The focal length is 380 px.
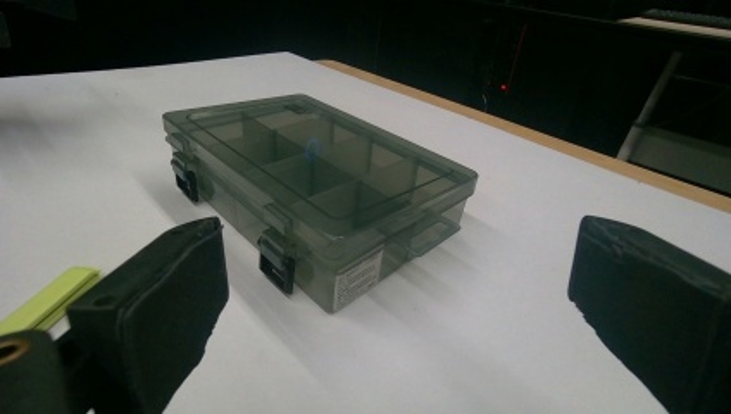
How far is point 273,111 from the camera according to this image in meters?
0.318

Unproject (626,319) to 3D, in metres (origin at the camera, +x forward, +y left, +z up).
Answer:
(0.073, -0.052, -0.022)

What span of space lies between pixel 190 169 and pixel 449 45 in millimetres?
1635

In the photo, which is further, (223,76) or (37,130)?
(223,76)

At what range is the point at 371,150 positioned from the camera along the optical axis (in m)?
0.311

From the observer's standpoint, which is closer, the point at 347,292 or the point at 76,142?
the point at 347,292

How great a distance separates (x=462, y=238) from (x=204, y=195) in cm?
19.0

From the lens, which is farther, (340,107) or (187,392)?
(340,107)

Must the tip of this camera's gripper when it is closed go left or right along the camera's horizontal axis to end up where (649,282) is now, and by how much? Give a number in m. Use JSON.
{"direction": "right", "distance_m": 0.044}

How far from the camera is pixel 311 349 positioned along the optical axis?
18.4 centimetres

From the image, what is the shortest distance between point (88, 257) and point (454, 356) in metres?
0.214

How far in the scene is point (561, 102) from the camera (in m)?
1.728

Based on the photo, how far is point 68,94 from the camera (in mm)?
427

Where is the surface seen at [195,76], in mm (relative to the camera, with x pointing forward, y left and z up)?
(525, 238, 183)

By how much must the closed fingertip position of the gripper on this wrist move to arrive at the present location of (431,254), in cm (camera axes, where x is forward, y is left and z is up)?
(14.0, -3.6, -2.5)

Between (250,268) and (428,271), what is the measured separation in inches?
4.32

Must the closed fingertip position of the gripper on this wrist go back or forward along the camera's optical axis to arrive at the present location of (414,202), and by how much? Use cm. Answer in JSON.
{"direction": "forward", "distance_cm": 9.8}

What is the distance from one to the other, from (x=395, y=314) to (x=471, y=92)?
5.783 feet

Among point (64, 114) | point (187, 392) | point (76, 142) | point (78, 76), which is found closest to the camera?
point (187, 392)

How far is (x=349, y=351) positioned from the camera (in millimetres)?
185

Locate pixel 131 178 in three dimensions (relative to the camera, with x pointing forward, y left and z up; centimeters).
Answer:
(29.3, 18.4, 2.2)

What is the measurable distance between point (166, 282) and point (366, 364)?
0.137 meters

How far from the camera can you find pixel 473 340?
19.7 cm

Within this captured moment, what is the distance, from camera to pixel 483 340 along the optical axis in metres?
0.198

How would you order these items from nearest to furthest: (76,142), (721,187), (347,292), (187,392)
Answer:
(187,392) → (347,292) → (76,142) → (721,187)

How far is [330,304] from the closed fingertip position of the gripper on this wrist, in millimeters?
99

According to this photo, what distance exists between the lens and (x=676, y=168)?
1.483 m
